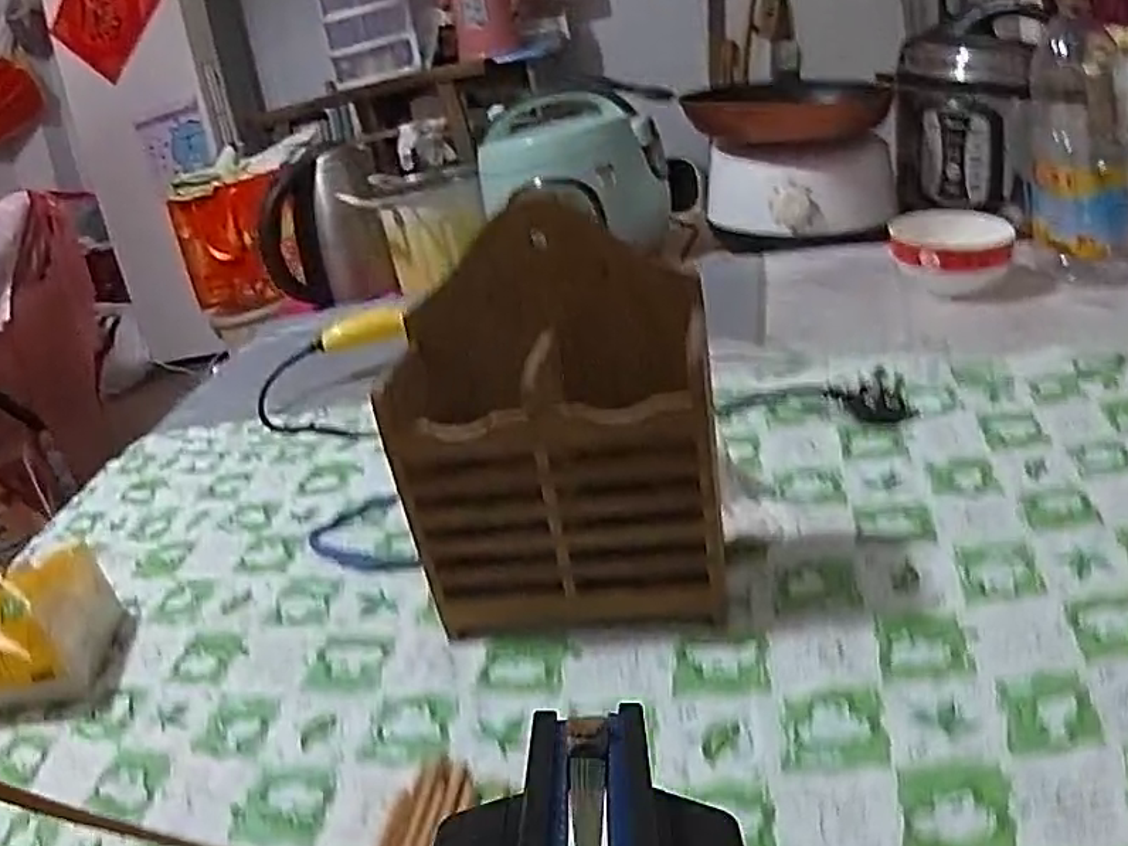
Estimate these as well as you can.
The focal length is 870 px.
<question>Teleop here, how wide is the brown slatted utensil holder so I can set the jaws (mm)? Answer in JSON.</question>
<answer>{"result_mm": 146}</answer>
<question>I want to know how far the yellow tissue pack is from the camera. (in mm) Answer in JSON.</question>
<answer>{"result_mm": 411}</answer>
